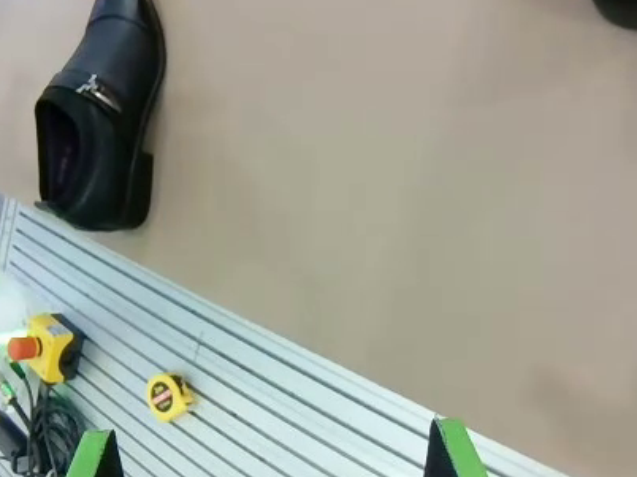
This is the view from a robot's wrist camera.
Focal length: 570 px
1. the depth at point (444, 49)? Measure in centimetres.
39.2 cm
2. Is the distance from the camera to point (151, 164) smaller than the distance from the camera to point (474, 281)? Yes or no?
no
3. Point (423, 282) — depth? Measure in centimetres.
39.7 cm
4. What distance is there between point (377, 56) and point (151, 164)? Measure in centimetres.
24.0 cm
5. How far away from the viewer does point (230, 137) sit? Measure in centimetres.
48.7 cm
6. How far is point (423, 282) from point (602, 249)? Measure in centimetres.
12.6 cm
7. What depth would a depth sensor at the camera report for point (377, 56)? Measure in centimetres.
41.8 cm
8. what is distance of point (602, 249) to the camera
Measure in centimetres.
33.5 cm
